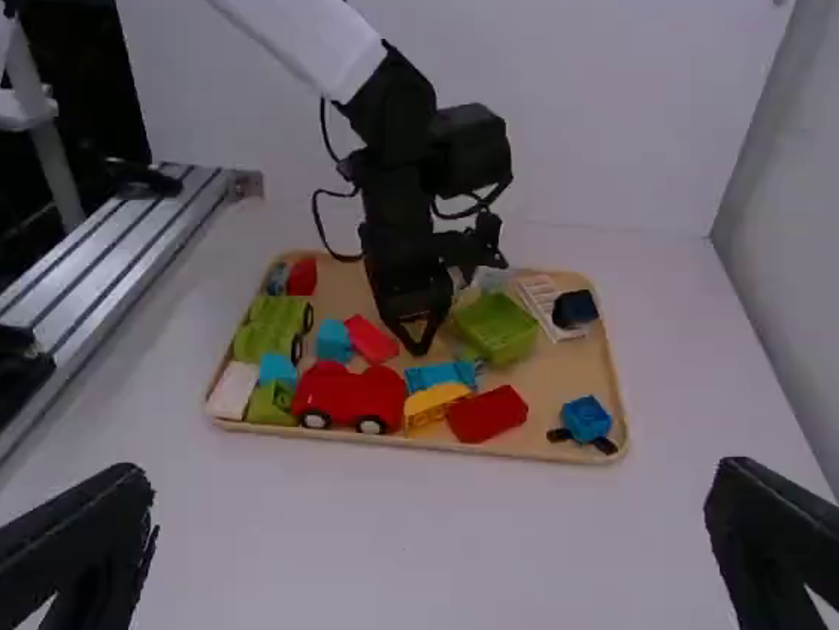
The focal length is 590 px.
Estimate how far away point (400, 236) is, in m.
0.49
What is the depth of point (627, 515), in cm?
45.9
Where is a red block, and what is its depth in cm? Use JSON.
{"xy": [481, 417], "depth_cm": 50.6}
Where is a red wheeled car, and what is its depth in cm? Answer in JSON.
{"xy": [332, 397], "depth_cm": 50.2}
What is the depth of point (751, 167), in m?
0.73
